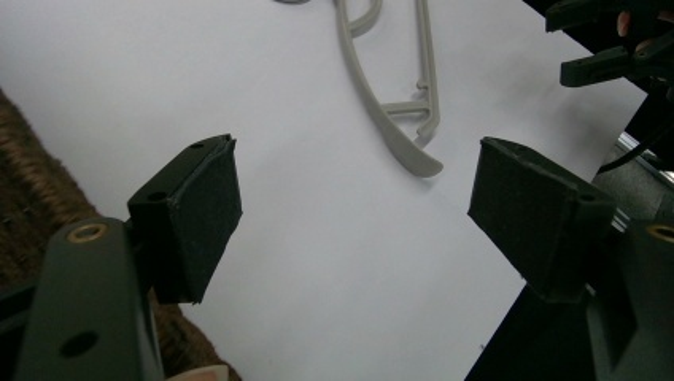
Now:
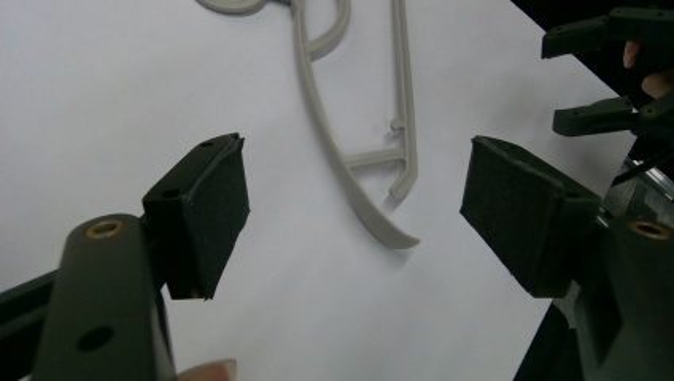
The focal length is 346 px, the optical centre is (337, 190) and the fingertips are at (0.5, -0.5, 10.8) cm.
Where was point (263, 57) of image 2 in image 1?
[313, 34]
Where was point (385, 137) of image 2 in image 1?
[412, 95]
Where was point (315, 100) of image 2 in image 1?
[356, 64]
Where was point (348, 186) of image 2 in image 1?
[384, 126]
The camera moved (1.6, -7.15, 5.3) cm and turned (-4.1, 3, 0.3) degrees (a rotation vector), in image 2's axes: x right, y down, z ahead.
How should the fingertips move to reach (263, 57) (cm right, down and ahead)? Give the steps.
Match in image 1: (313, 34)
Lens distortion: small
With the camera's turn undone = (313, 34) rotated by (4.1, -3, -0.3) degrees = (293, 2)
Parallax in y = 2 - 57 = -55 px
Pixels from centre = 2 - 190 = -188 px
Depth = (focal length * move down - pixels from centre * move ahead) / parallax = (346 * (-7.15) - (-188) * 5.3) / (-55) = (-2473.9 - (-996.4)) / (-55) = -1477.5 / (-55) = 26.9 cm
Right of the camera = (x - centre x) * depth / focal length = (263 - 337) * 26.9 / 346 = -5.8 cm
Down from the camera = (y - centre y) * depth / focal length = (57 - 190) * 26.9 / 346 = -10.3 cm
From the fingertips = (right, down, depth) - fingertips = (-5.8, -10.3, 26.9) - (0.5, -0.5, 10.8) = (-6.3, -9.8, 16.1) cm
Between the fingers? no
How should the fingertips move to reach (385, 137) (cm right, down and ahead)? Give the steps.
Match in image 1: (412, 95)
Lens distortion: small
With the camera's turn undone = (412, 95) rotated by (4.1, -3, -0.3) degrees = (394, 69)
Parallax in y = 69 - 137 = -68 px
Pixels from centre = 69 - 190 = -121 px
Depth = (focal length * move down - pixels from centre * move ahead) / parallax = (346 * (-7.15) - (-121) * 5.3) / (-68) = (-2473.9 - (-641.3)) / (-68) = -1832.6 / (-68) = 26.9 cm
Right of the camera = (x - centre x) * depth / focal length = (385 - 337) * 26.9 / 346 = 3.7 cm
Down from the camera = (y - centre y) * depth / focal length = (137 - 190) * 26.9 / 346 = -4.1 cm
From the fingertips = (right, down, depth) - fingertips = (3.7, -4.1, 26.9) - (0.5, -0.5, 10.8) = (3.2, -3.6, 16.1) cm
Between the fingers? no
